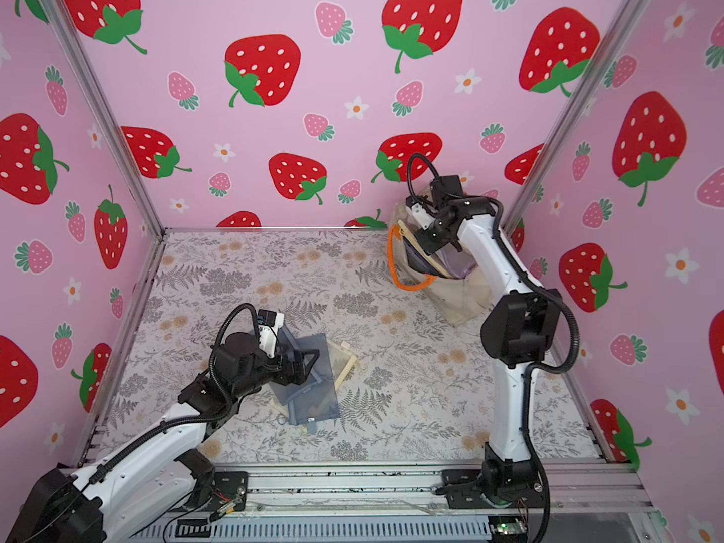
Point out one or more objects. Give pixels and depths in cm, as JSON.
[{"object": "beige canvas bag orange handles", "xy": [469, 297], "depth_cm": 91.3}]
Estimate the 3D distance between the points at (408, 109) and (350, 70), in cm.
18.6
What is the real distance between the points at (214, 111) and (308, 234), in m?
0.477
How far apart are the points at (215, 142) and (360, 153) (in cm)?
41.8
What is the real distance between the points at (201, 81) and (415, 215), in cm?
62.4
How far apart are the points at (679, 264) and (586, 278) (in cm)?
23.0
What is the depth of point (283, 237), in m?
1.220
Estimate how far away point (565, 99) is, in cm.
94.3
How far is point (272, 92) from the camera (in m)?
0.925
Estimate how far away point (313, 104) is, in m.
0.956
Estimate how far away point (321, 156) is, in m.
1.066
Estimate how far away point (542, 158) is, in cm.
104.7
